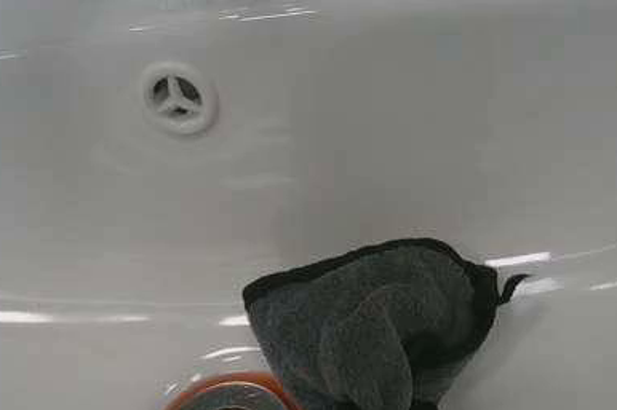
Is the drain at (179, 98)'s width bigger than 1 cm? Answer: yes
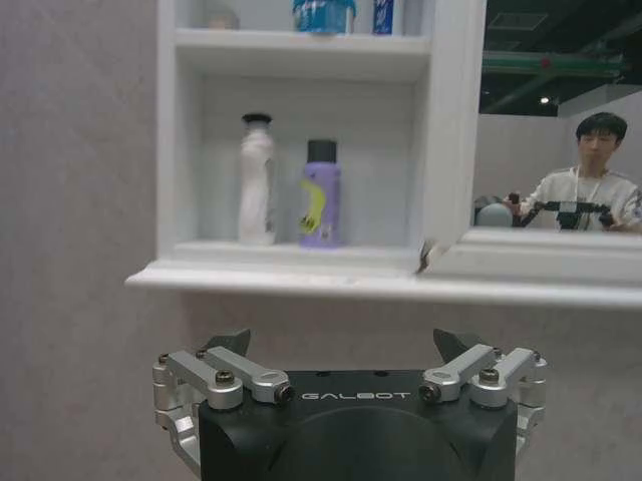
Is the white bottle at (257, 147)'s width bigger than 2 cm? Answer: yes
